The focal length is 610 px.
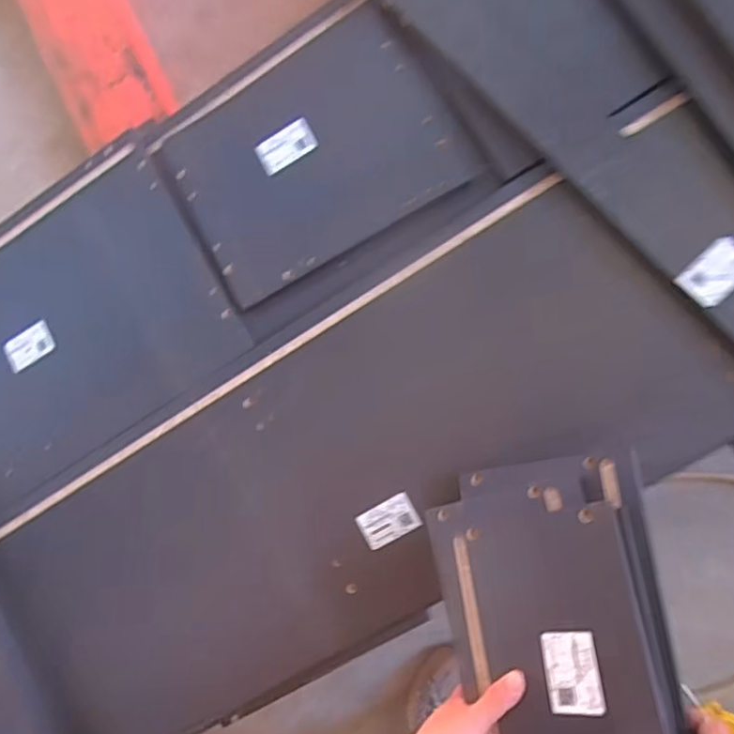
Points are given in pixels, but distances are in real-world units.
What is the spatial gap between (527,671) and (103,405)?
0.56 m

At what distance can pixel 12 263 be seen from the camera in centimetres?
75.6

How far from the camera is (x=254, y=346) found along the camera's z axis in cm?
70.8

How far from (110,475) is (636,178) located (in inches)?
26.42

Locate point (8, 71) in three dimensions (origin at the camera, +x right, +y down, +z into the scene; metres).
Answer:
(-0.578, -0.476, 0.996)

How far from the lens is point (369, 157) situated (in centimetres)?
68.9

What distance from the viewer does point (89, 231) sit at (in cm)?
74.8

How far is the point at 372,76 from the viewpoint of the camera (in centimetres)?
69.4

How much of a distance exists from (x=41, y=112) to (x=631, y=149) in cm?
90.8

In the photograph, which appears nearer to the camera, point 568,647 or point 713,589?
point 568,647

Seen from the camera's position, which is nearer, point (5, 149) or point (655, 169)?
point (655, 169)

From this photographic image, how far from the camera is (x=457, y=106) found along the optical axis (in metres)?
0.67

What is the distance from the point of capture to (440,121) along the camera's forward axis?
67.5 cm

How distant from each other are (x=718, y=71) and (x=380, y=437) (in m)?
0.49

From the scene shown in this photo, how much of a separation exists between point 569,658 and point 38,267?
2.390ft

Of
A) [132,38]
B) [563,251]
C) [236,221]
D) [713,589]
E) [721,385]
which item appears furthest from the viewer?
[132,38]

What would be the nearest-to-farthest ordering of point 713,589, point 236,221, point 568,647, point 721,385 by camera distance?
point 568,647
point 721,385
point 236,221
point 713,589

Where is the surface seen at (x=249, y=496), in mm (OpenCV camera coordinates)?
(-135, 148, 691)

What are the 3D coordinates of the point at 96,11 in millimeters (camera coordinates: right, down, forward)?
(-426, -559, 974)

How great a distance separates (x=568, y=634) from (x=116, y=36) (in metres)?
1.05

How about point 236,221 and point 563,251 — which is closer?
point 563,251

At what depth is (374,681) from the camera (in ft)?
2.85

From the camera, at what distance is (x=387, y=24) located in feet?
2.29
